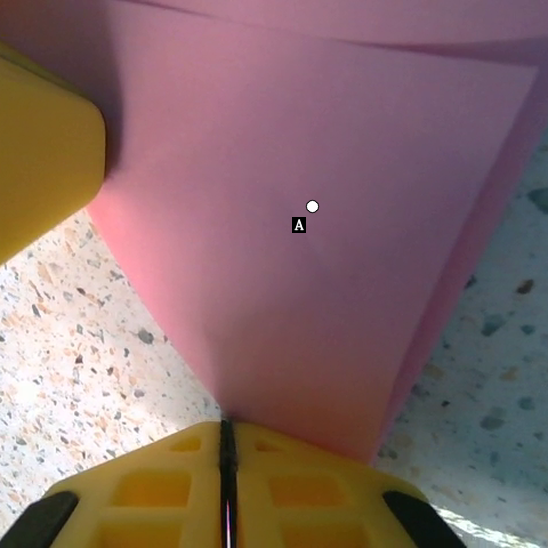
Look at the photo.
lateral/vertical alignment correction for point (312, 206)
Jog 12 mm right and 53 mm up.
